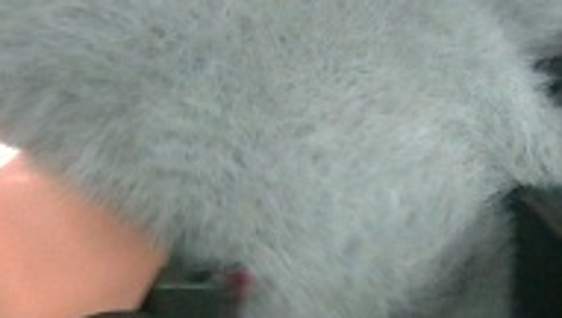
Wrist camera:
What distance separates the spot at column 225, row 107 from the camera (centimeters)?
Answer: It's about 8.2 centimetres away.
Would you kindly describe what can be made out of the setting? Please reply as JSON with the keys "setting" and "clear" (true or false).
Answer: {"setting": "unclear, as a close-up object fills most of the view", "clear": false}
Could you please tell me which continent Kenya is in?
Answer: Africa
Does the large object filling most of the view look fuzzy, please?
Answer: Yes, it looks fuzzy.
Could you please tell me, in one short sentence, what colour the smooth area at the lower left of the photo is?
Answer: It is a pinkish orange.
